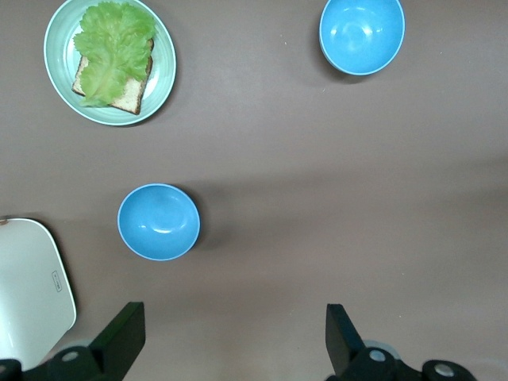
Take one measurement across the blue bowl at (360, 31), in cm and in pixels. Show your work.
Real size ≈ 12.9 cm
Edge pixels: (320, 37), (402, 37)
Size in pixels = 402 - 320 = 82 px
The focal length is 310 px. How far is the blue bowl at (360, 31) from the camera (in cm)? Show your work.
Distance = focal length × real size / size in pixels = 310 × 12.9 / 82 = 48.8 cm
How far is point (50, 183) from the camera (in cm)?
53.1
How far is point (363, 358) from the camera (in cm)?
10.4
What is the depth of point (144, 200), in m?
0.52
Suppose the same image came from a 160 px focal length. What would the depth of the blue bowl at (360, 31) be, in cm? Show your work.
Distance = focal length × real size / size in pixels = 160 × 12.9 / 82 = 25.2 cm
